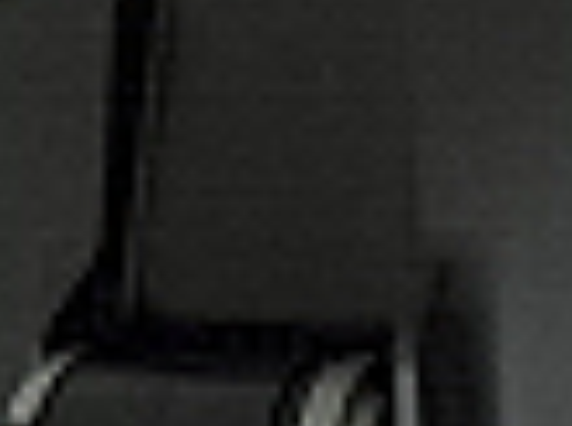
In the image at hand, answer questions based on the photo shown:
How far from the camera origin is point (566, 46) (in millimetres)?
445

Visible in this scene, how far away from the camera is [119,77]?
1.882 feet

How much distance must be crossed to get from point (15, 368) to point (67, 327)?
4.7 cm

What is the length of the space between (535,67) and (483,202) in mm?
69

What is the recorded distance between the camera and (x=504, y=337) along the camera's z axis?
444 millimetres

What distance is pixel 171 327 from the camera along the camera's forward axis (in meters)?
0.558

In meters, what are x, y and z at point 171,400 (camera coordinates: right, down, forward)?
(-0.051, 0.082, 0.423)

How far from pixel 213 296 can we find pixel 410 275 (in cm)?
13.6

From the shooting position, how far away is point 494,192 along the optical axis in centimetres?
45.2

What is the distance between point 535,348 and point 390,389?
2.79 inches

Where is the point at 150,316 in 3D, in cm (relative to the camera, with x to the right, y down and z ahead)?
(-8.1, 6.1, 56.6)

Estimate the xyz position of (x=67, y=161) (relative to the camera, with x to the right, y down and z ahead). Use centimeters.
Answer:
(-13.5, -3.2, 57.2)

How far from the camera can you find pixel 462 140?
45.8 cm

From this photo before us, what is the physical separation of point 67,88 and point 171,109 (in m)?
0.067

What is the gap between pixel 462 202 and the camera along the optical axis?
456 mm

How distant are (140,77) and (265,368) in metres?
0.234

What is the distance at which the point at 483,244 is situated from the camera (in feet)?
1.478

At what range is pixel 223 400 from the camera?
41.4 centimetres
